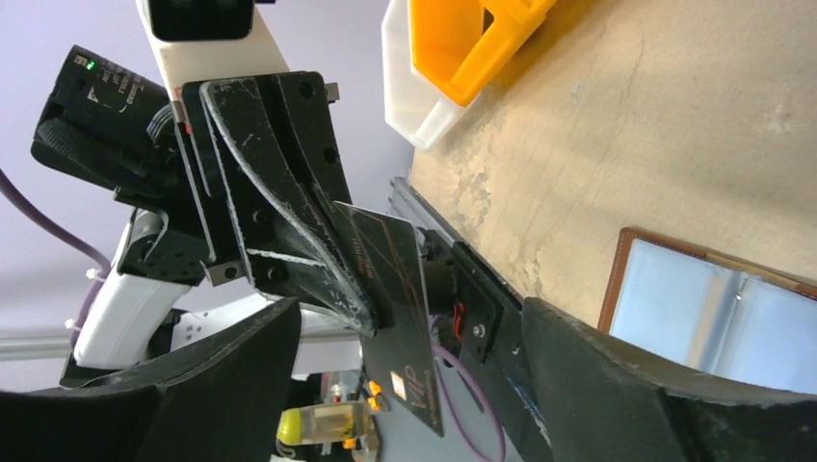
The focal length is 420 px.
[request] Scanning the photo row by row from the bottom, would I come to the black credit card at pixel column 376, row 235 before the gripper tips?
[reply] No
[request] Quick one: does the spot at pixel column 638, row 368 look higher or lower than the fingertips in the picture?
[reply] Lower
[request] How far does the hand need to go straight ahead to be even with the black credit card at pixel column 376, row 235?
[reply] 2.3 cm
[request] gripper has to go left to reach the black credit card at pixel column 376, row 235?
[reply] Yes
